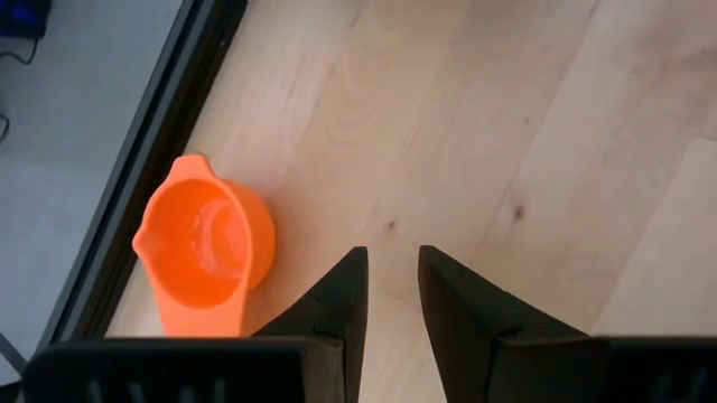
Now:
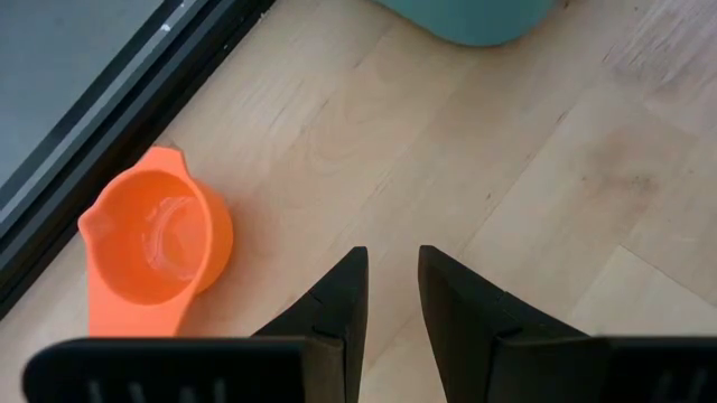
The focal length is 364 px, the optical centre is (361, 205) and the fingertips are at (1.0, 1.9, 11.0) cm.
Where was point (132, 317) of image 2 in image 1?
[197, 320]
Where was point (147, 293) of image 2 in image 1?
[206, 297]
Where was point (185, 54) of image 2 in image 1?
[186, 61]
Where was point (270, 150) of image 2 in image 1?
[290, 133]
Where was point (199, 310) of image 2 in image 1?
[261, 304]
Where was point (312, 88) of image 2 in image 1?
[315, 60]
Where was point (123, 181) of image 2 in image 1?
[160, 198]
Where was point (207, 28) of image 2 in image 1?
[201, 26]
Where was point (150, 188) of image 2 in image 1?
[187, 198]
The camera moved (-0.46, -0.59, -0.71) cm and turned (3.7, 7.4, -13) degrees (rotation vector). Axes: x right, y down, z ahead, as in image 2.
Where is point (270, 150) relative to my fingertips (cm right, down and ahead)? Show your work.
Match in image 1: (290, 133)
Lens distortion: small
Without the rotation = (290, 133) rotated by (-3.7, -7.4, 13) degrees = (257, 135)
Parallax in y = 135 - 150 = -15 px
Pixels from centre = 135 - 205 = -70 px
Depth = (focal length * move down - pixels from centre * move ahead) / parallax = (364 * (-0.59) - (-70) * (-0.71)) / (-15) = (-214.76 - 49.7) / (-15) = -264.46 / (-15) = 17.6 cm
Right of the camera = (x - centre x) * depth / focal length = (270 - 361) * 17.6 / 364 = -4.4 cm
Down from the camera = (y - centre y) * depth / focal length = (150 - 205) * 17.6 / 364 = -2.7 cm
From the fingertips = (right, down, depth) - fingertips = (-4.4, -2.7, 17.6) - (1.0, 1.9, 11.0) = (-5.4, -4.6, 6.6) cm
Would the fingertips close on that exact spot? no
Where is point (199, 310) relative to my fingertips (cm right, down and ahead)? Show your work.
Match in image 1: (261, 304)
Lens distortion: small
Without the rotation = (261, 304) rotated by (-3.7, -7.4, 13) degrees = (182, 303)
Parallax in x = 182 - 199 = -17 px
Pixels from centre = 182 - 361 = -179 px
Depth = (focal length * move right - pixels from centre * move ahead) / parallax = (364 * (-0.46) - (-179) * (-0.71)) / (-17) = (-167.44 - 127.09) / (-17) = -294.53 / (-17) = 17.3 cm
Right of the camera = (x - centre x) * depth / focal length = (199 - 361) * 17.3 / 364 = -7.7 cm
Down from the camera = (y - centre y) * depth / focal length = (310 - 205) * 17.3 / 364 = 5.0 cm
From the fingertips = (right, down, depth) - fingertips = (-7.7, 5.0, 17.3) - (1.0, 1.9, 11.0) = (-8.7, 3.1, 6.3) cm
Would the fingertips close on that exact spot? no
